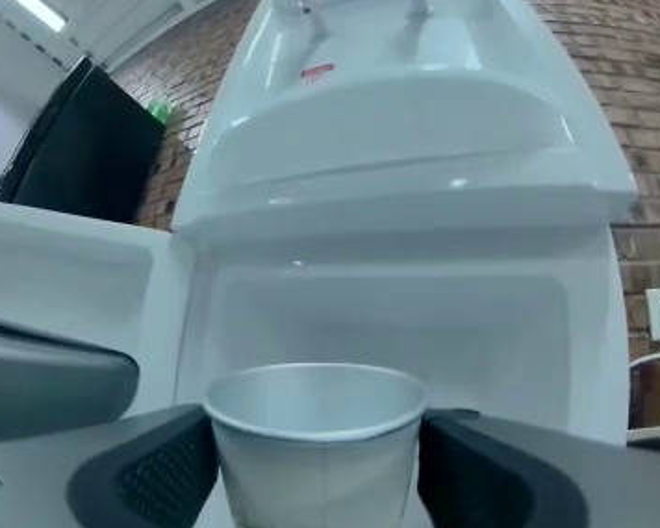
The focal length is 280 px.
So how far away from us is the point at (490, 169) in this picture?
0.118 metres
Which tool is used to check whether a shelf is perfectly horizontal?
A spirit level
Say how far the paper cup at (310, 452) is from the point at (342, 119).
0.139 metres
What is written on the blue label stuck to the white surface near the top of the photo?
The label is red, and its text isn't readable.
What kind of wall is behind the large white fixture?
The wall behind it is made of brown bricks.
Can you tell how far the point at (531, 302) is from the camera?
0.144 metres
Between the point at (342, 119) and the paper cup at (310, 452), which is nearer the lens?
the paper cup at (310, 452)
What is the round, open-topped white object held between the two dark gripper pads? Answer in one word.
Cup
